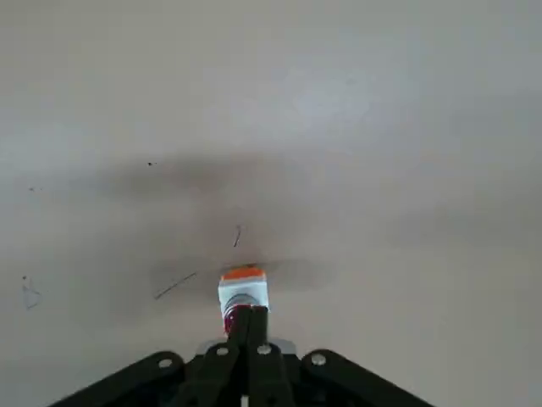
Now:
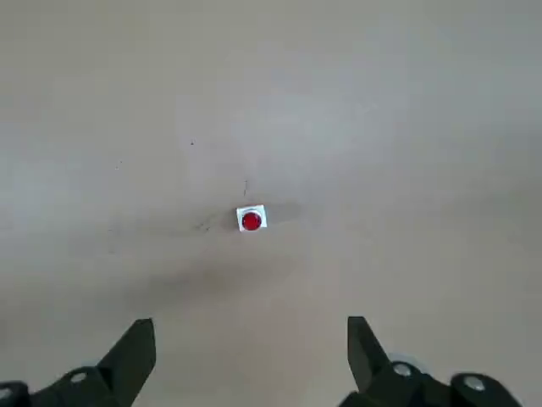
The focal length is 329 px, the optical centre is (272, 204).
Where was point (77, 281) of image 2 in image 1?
out of view
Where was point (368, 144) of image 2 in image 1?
[449, 181]
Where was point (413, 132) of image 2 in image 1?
[527, 164]
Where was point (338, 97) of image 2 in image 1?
[406, 98]
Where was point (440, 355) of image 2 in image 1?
out of view
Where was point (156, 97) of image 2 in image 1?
[83, 84]
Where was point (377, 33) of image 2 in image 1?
out of view
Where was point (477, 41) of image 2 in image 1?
out of view
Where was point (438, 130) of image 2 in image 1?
out of view
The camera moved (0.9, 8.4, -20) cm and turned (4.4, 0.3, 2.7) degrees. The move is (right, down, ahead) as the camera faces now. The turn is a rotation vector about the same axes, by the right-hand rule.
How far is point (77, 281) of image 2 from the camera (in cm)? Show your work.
In image 1: out of view, so can't triangulate
Estimated depth ≈ 48.9 cm
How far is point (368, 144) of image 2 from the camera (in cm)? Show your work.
In image 1: (449, 181)
Lens distortion: small
With the camera's turn undone = (449, 181) rotated by (-4.4, -0.3, -2.7) degrees = (446, 198)
Disparity in x = 446 - 368 = 78 px
Pixels from centre = 446 - 272 = 174 px
Depth = (focal length · move right - pixels from centre · move ahead) / disparity = (329 · 0.9 - 174 · (-20)) / 78 = (296.1 - (-3480)) / 78 = 3776.1 / 78 = 48.4 cm
